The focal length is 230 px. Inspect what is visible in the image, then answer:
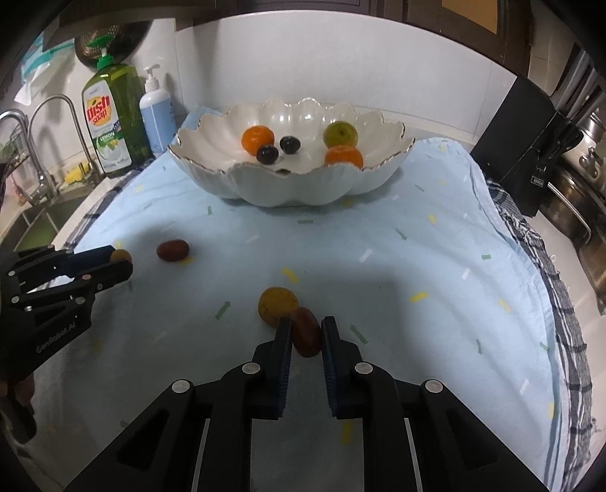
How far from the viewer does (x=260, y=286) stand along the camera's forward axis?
16.7cm

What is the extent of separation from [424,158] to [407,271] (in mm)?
247

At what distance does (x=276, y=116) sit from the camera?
332mm

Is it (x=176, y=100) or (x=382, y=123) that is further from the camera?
(x=176, y=100)

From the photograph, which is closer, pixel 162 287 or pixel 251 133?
pixel 162 287

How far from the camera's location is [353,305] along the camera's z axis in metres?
0.157

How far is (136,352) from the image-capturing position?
0.125 m

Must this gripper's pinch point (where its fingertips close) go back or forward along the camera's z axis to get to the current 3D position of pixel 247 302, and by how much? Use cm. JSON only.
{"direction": "forward", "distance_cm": 2.9}

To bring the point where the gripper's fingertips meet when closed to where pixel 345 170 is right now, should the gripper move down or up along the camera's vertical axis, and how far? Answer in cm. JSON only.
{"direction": "up", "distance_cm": 10.1}

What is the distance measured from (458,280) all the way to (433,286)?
0.097 feet

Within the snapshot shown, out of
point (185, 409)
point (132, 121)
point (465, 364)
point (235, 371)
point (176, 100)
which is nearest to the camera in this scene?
point (185, 409)

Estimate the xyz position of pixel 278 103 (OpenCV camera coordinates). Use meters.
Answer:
(-0.047, -0.264, 0.327)

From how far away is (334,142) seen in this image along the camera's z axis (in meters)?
0.281

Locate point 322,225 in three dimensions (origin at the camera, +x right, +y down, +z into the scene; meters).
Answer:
(0.015, -0.032, 0.211)

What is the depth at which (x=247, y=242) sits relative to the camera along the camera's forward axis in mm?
196

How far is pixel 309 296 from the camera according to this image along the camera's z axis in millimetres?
162

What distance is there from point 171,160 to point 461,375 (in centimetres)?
46.0

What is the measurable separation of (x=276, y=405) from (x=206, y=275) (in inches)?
5.19

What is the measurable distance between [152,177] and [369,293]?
33.9cm

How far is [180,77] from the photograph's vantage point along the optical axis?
0.930ft

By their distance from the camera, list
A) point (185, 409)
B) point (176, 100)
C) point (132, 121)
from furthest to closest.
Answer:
point (176, 100) → point (132, 121) → point (185, 409)

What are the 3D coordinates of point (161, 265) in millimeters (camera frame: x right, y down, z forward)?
(-127, 5, 177)

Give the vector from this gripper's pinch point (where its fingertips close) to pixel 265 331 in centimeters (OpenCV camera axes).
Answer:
(-2.8, 0.9, 1.5)

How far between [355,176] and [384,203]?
85 mm

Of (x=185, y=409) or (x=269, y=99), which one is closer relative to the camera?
(x=185, y=409)

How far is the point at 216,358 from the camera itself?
130mm

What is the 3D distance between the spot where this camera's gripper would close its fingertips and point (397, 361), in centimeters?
6.3
